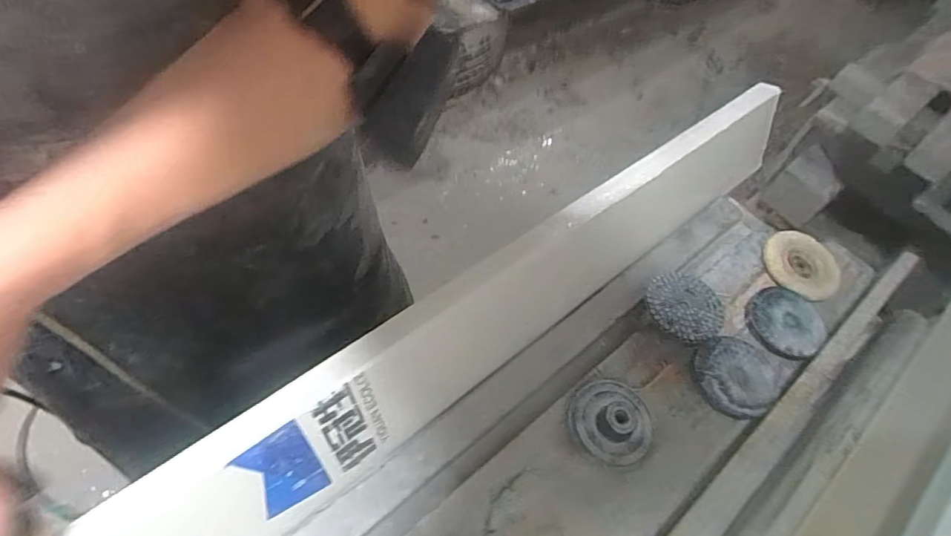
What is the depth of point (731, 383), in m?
0.473
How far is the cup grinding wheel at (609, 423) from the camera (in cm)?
45.5
